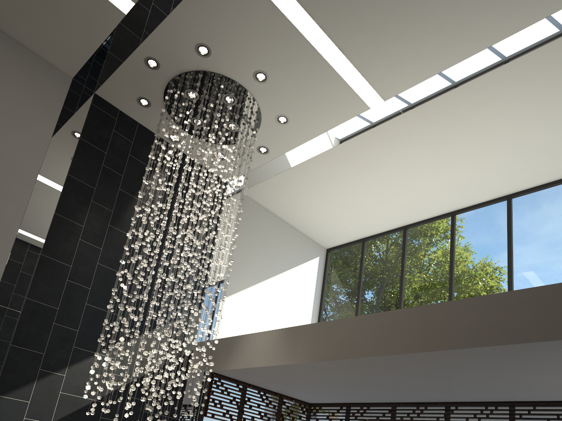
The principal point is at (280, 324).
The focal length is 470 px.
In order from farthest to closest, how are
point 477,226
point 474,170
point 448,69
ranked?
point 477,226 > point 474,170 > point 448,69

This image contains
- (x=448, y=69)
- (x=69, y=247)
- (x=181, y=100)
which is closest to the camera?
(x=448, y=69)

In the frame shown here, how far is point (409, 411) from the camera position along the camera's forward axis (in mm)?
7100

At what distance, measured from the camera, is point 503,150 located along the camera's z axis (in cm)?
624

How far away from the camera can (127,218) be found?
6.41 metres

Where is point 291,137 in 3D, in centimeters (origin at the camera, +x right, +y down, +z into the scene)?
(15, -260, 657)

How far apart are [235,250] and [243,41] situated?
125 inches

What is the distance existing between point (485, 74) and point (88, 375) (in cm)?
573

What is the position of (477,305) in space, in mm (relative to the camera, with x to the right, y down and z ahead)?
(1815, -176, 4377)

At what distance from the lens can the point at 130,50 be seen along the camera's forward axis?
5.56 metres

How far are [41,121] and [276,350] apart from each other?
13.2ft

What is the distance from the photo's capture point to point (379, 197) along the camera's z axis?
7.61 m

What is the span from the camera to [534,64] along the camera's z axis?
16.4ft

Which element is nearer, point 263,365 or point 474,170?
point 263,365

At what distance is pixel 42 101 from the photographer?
5.78m

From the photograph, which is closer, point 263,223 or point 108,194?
point 108,194

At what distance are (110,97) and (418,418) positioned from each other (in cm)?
620

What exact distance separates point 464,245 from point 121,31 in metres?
5.48

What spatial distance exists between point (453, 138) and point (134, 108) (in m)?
4.29

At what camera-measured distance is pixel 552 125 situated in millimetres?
5732

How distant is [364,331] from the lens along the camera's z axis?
5.20m

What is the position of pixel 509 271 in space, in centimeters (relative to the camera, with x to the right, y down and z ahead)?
(322, -74, 669)

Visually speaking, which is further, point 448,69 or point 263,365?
point 263,365
